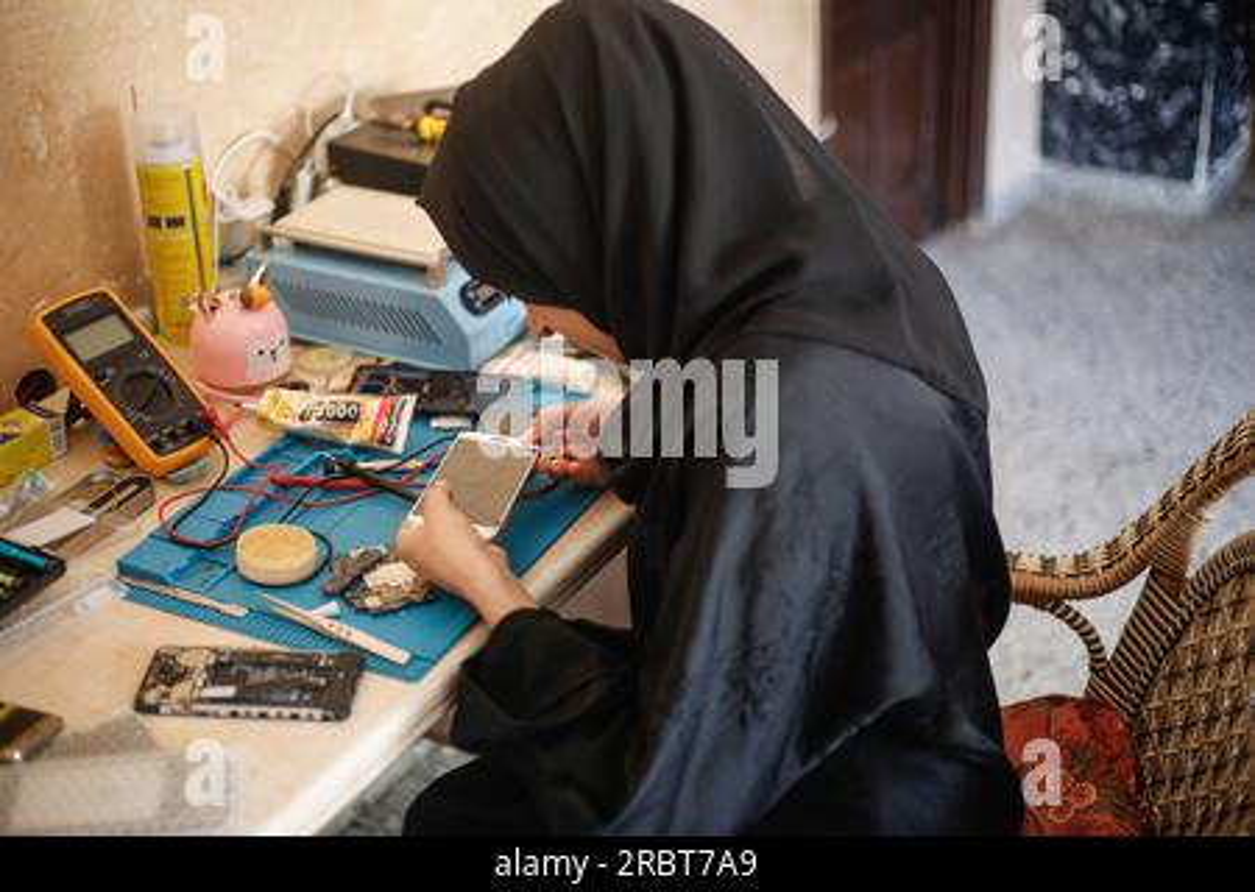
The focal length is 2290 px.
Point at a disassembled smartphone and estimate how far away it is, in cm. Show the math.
Position in the image: (249, 684)
Edge pixels: (143, 684), (355, 684)
Size in the image = 355 − 143 = 212 px
True size ≈ 15.1 cm
Depth = focal length × true size / size in the image = 2290 × 15.1 / 212 = 163.1 cm
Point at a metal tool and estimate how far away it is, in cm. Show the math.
Position in the image: (338, 631)
Edge pixels: (263, 597), (408, 662)
Size in the image = √((408 − 263)² + (662 − 597)²) = 159 px
True size ≈ 11.6 cm
Depth = focal length × true size / size in the image = 2290 × 11.6 / 159 = 167.1 cm
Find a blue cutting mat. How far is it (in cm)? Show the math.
Position in the image: (341, 533)
Edge pixels: (118, 567), (592, 500)
Size in the image = √((592 − 118)² + (567 − 500)²) = 479 px
True size ≈ 36.9 cm
Depth = focal length × true size / size in the image = 2290 × 36.9 / 479 = 176.4 cm
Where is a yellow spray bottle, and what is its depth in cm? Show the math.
Position in the image: (174, 216)
Edge pixels: (165, 110), (185, 341)
Size in the image = √((185 − 165)² + (341 − 110)²) = 232 px
True size ≈ 20.7 cm
Depth = focal length × true size / size in the image = 2290 × 20.7 / 232 = 204.3 cm
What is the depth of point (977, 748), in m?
1.681
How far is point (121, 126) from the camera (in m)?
2.047
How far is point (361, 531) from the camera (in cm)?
179.9
